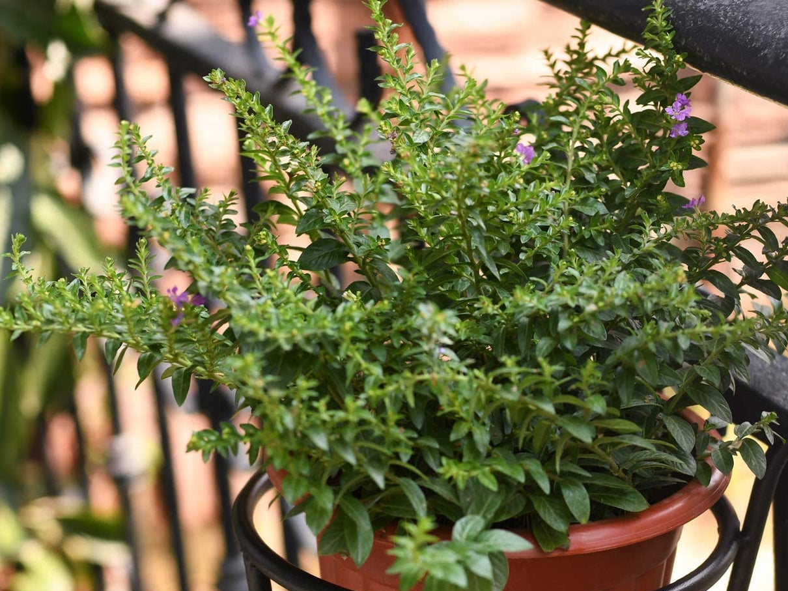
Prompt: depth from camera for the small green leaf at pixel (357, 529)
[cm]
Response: 54.4

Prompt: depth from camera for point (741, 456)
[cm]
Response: 55.8

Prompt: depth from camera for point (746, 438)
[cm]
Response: 56.3

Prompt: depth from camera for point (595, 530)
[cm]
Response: 55.8

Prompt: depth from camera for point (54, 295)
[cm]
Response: 55.7

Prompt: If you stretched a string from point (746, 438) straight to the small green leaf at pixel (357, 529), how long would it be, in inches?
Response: 5.2

